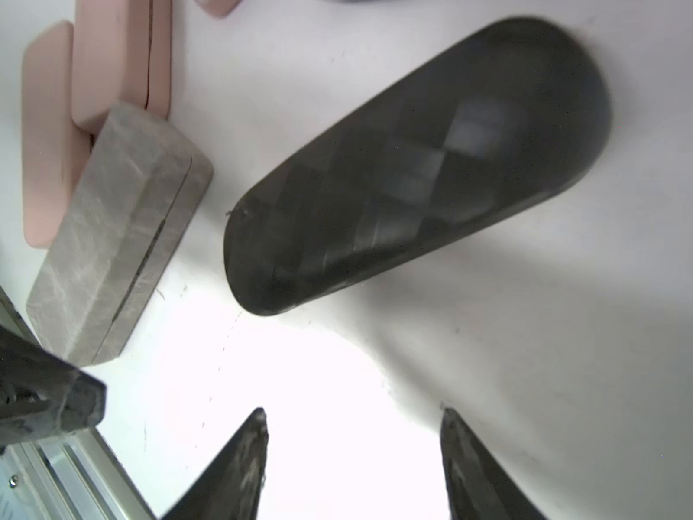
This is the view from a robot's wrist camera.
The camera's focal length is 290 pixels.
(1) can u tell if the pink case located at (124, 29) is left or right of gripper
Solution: My answer: left.
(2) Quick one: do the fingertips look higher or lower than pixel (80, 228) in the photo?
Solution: The fingertips are lower in the photo.
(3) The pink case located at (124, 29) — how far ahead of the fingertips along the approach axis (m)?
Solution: 0.167 m from the fingertips.
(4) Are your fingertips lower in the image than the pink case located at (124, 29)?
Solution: Yes.
